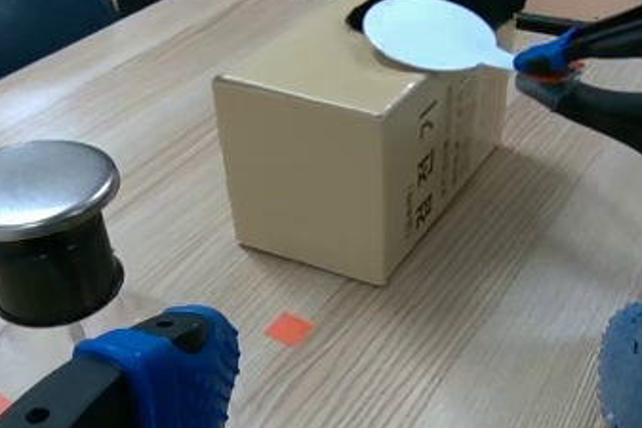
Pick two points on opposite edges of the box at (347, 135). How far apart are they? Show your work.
Real span ≈ 13.9 cm
Edge pixels: (253, 53), (439, 216)
Span in the image = √((439 − 253)² + (216 − 53)²) = 247 px
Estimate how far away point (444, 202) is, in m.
0.452
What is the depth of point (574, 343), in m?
0.372
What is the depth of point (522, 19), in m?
0.676
